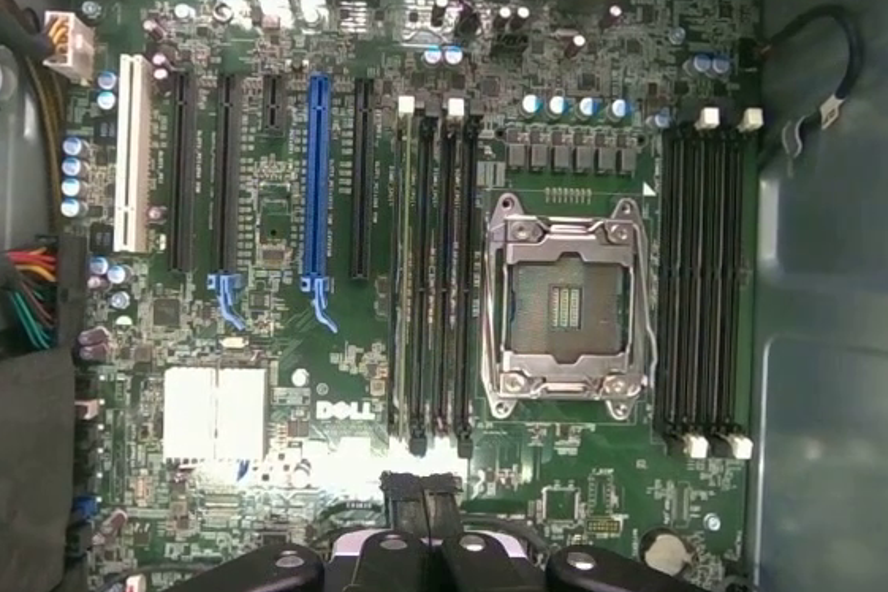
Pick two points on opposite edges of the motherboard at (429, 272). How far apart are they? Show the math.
Actual size ≈ 30.8 cm
Edge pixels: (92, 266), (749, 278)
Size in the image = sqrt((749 - 92)^2 + (278 - 266)^2) = 657 px
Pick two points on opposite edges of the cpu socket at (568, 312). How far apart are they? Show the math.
Actual size ≈ 8.5 cm
Edge pixels: (567, 399), (570, 217)
Size in the image = sqrt((570 - 567)^2 + (399 - 217)^2) = 182 px
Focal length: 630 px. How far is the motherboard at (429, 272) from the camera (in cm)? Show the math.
Depth = focal length * actual size / size in the image = 630 * 30.8 / 657 = 29.5 cm
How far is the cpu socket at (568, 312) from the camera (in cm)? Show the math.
Depth = focal length * actual size / size in the image = 630 * 8.5 / 182 = 29.4 cm
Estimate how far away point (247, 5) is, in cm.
29.1
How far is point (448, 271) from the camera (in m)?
0.293
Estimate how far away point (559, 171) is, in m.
0.295
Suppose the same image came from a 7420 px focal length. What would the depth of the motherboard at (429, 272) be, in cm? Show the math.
Depth = focal length * actual size / size in the image = 7420 * 30.8 / 657 = 347.8 cm
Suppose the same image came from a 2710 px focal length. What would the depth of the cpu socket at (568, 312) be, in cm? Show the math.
Depth = focal length * actual size / size in the image = 2710 * 8.5 / 182 = 126.6 cm
